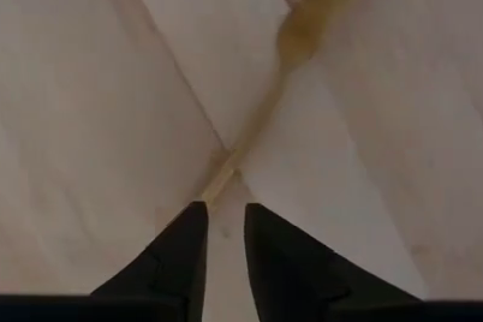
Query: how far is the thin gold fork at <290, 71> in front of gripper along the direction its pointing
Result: around 60 millimetres
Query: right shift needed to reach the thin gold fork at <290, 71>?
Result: yes
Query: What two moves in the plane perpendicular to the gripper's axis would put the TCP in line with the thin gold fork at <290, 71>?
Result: right 27 millimetres and up 35 millimetres
